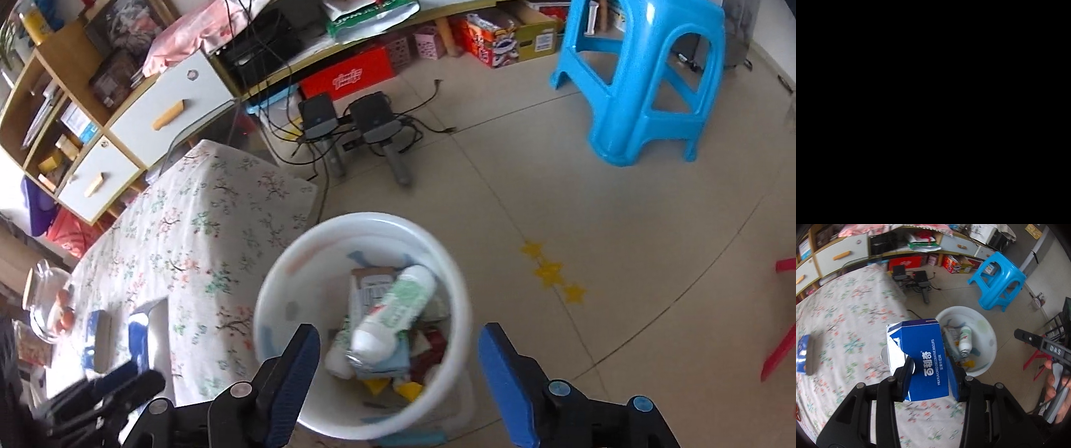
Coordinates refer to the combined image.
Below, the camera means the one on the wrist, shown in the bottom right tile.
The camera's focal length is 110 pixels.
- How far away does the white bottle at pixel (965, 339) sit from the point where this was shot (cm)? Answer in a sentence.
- The white bottle at pixel (965, 339) lies at roughly 28.3 centimeters from the camera.
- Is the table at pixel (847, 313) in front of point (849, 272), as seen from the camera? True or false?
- True
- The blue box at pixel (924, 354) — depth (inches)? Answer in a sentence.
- From where the picture was taken, the blue box at pixel (924, 354) is about 4.5 inches away.
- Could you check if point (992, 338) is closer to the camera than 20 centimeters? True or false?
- False
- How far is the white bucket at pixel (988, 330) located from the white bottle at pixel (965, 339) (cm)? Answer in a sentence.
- The distance of the white bucket at pixel (988, 330) from the white bottle at pixel (965, 339) is about 7.8 centimeters.
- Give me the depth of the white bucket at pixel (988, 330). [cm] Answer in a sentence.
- The white bucket at pixel (988, 330) appears at a camera distance of 27.9 centimeters.
